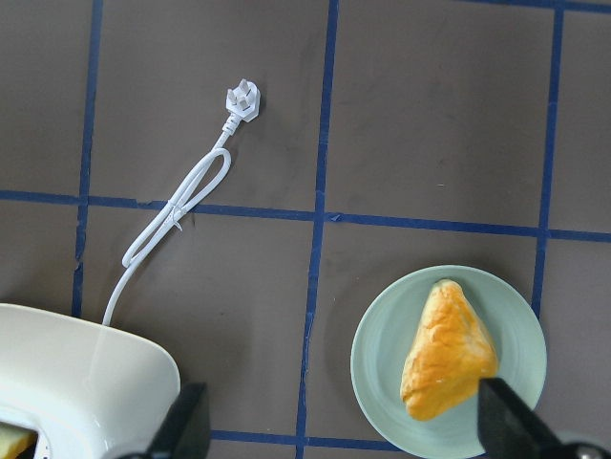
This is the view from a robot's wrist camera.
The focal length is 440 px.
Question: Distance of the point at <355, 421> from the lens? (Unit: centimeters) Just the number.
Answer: 46.7

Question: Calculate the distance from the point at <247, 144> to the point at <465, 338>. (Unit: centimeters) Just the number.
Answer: 28.8

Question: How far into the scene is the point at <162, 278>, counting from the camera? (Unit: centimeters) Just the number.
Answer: 46.0

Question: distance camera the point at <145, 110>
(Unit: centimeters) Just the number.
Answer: 45.5

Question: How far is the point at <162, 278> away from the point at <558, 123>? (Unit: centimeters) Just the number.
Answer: 44.5

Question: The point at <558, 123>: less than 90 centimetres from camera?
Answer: Yes.

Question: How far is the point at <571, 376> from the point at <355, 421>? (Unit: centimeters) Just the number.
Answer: 23.6

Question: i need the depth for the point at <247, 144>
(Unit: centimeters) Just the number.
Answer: 45.7

